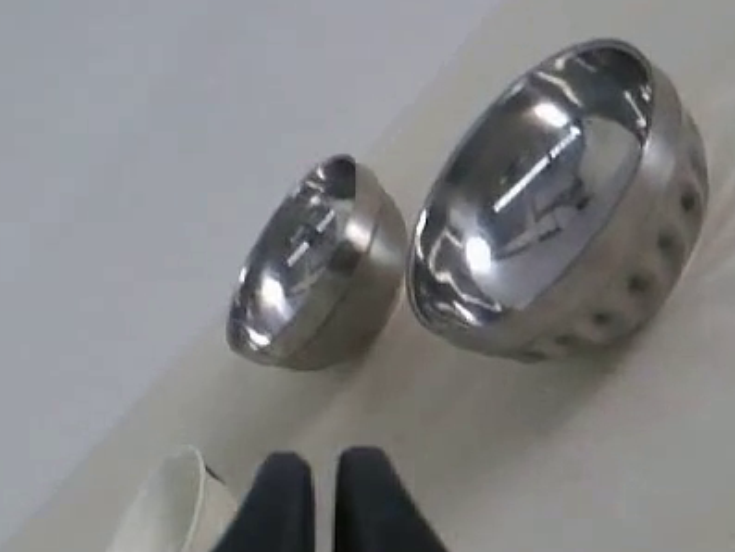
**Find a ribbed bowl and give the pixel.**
(x=561, y=210)

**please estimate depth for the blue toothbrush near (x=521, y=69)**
no blue toothbrush visible

